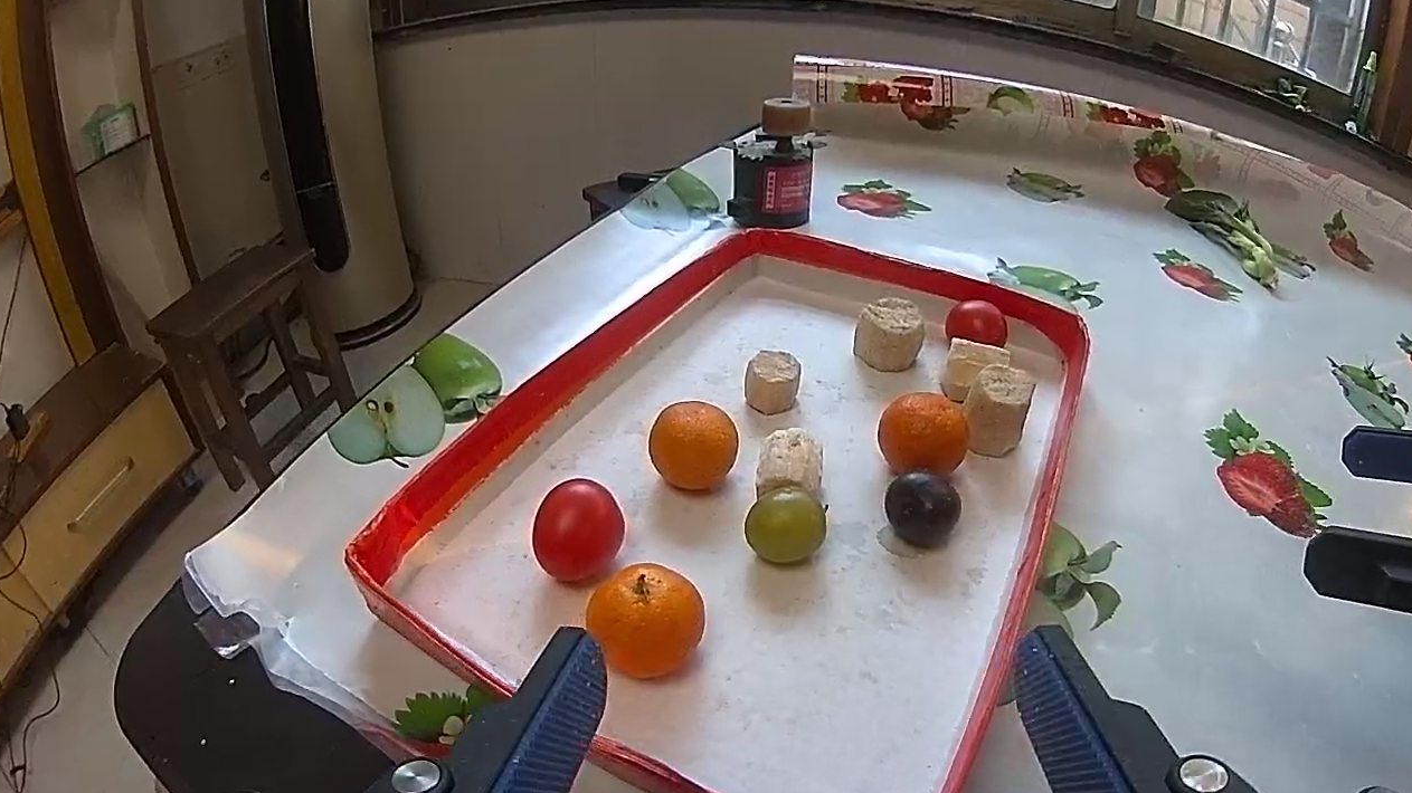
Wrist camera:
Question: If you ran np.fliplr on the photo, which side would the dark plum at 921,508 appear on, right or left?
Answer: left

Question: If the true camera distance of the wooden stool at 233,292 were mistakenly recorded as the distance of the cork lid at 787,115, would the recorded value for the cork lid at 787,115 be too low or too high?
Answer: too high

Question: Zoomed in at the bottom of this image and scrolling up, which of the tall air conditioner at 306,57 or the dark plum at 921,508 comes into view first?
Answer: the dark plum

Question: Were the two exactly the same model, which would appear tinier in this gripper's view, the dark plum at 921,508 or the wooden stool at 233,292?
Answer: the wooden stool

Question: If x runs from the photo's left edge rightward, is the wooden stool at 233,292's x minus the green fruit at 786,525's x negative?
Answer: yes

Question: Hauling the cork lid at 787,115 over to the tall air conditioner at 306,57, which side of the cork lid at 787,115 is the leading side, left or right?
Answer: left

